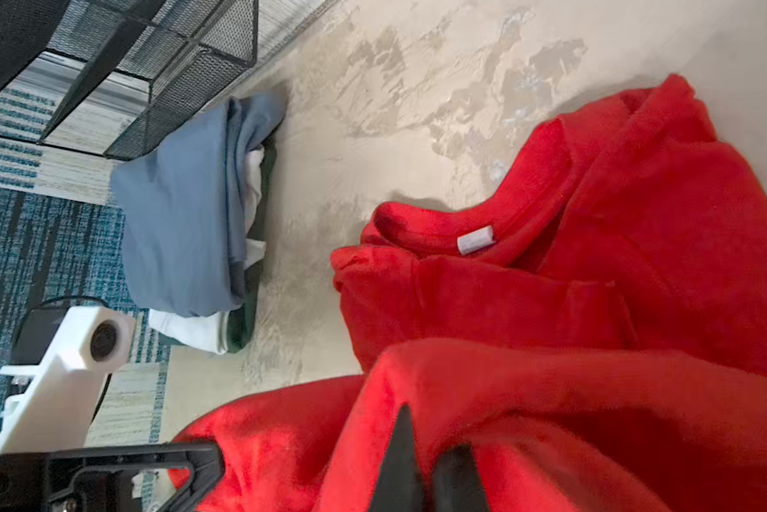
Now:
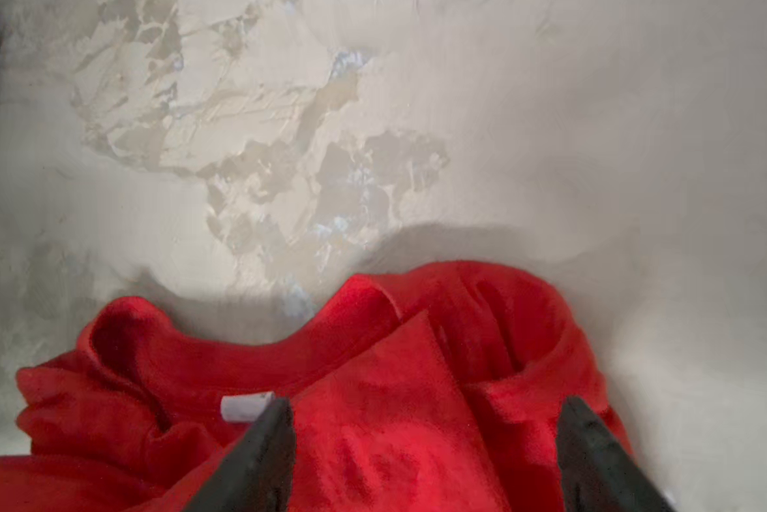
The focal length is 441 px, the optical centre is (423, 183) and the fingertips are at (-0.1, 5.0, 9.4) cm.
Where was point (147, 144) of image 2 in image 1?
[387, 120]
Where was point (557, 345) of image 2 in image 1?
[665, 90]
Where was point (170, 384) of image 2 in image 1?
[420, 240]
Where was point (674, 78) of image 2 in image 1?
out of view
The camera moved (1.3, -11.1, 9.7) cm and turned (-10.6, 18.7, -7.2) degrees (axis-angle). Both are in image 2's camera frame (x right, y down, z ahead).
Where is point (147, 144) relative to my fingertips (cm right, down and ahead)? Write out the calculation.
In image 1: (387, 120)
Lens distortion: small
With the camera's turn undone = (387, 120) rotated by (10.6, -18.7, 7.2) degrees = (242, 9)
Shift in y = 9 − 144 = -135 px
Pixels from centre = 9 − 183 = -174 px
Depth = (focal length × move down − pixels from centre × move ahead) / shift = (441 × (-11.1) − (-174) × 9.7) / (-135) = (-4895.1 − (-1687.8)) / (-135) = -3207.3 / (-135) = 23.8 cm
Right of the camera = (x − centre x) × depth / focal length = (147 − 423) × 23.8 / 441 = -14.9 cm
Down from the camera = (y − centre y) × depth / focal length = (144 − 183) × 23.8 / 441 = -2.1 cm
From the fingertips = (right, down, depth) − fingertips = (-14.9, -2.1, 23.8) − (-0.1, 5.0, 9.4) = (-14.8, -7.1, 14.4) cm
Would the fingertips close on that exact spot? no
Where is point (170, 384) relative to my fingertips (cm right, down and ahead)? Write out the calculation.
In image 1: (420, 240)
Lens distortion: small
With the camera's turn undone = (420, 240) rotated by (10.6, -18.7, 7.2) degrees = (268, 148)
Shift in y = 148 − 384 = -236 px
Pixels from centre = 148 − 183 = -35 px
Depth = (focal length × move down − pixels from centre × move ahead) / shift = (441 × (-11.1) − (-35) × 9.7) / (-236) = (-4895.1 − (-339.5)) / (-236) = -4555.6 / (-236) = 19.3 cm
Right of the camera ≈ -11.1 cm
Down from the camera ≈ 8.3 cm
From the fingertips = (right, down, depth) − fingertips = (-11.1, 8.3, 19.3) − (-0.1, 5.0, 9.4) = (-11.0, 3.3, 9.9) cm
Would the fingertips close on that exact spot? no
